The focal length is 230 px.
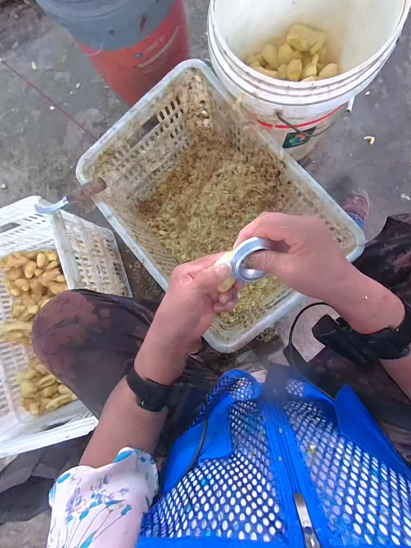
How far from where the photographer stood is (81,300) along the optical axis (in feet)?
1.094

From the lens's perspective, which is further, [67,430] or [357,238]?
[67,430]

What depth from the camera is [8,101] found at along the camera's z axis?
83.3cm

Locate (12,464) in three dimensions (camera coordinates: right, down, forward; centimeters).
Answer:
(-43.4, 42.9, 51.2)

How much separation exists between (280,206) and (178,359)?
49.2cm

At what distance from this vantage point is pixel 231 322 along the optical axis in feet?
2.129

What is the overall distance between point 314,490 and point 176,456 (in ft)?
0.601

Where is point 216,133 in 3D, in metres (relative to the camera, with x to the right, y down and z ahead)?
(0.031, -0.384, 0.623)

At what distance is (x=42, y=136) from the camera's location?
2.640ft

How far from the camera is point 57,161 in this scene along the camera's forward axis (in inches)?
31.59

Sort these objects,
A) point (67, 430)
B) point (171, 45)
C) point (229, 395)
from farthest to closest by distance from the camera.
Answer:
point (171, 45) → point (67, 430) → point (229, 395)

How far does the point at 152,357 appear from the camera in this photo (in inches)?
11.36

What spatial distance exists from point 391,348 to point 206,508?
23.3cm

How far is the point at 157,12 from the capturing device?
467 millimetres

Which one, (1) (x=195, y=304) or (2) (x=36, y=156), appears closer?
(1) (x=195, y=304)

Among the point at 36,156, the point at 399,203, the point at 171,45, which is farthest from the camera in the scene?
the point at 36,156

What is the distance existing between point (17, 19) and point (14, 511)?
1.451 metres

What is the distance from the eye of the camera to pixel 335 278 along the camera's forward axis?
226 mm

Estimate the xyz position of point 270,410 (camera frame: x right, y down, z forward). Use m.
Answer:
(0.076, 0.161, 0.269)

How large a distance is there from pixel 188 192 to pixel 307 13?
45.8 centimetres

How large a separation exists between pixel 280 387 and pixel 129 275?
57.6cm

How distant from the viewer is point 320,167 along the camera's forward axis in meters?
0.715

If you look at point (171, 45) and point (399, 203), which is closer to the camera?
point (171, 45)
